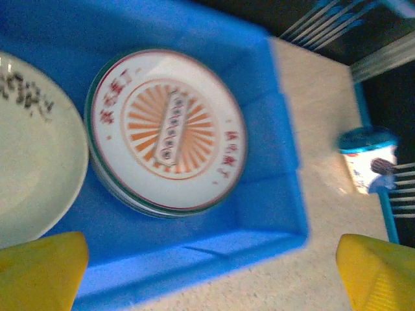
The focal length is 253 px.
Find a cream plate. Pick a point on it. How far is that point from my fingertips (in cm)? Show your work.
Where the fingertips would meet: pixel (211, 247), depth ≈ 9.3 cm
Cream plate: pixel (32, 168), depth ≈ 19.5 cm
Forward = object depth - fingertip depth = 19.5 - 9.3 = 10.2 cm
Right of the fingertips ≈ -13.8 cm
Down from the fingertips ≈ -2.4 cm
Straight-line distance = sqrt(forward^2 + right^2 + down^2) = sqrt(10.2^2 + (-13.8)^2 + (-2.4)^2) = 17.3 cm
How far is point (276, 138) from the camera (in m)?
0.27
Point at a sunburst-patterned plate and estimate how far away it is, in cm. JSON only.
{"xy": [167, 129], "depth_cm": 26.3}
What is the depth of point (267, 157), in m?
0.28
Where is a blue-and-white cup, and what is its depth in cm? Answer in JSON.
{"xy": [369, 158], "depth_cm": 44.7}
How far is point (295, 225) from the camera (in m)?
0.25
